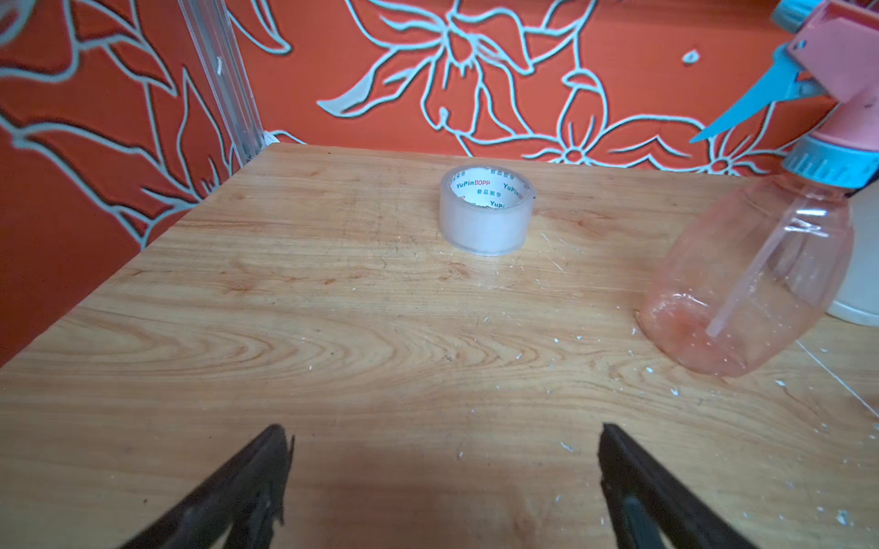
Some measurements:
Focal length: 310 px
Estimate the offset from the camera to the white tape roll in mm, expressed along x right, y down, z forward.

47, -71, 345

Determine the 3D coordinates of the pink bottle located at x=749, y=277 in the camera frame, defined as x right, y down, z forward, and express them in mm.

174, 7, 175

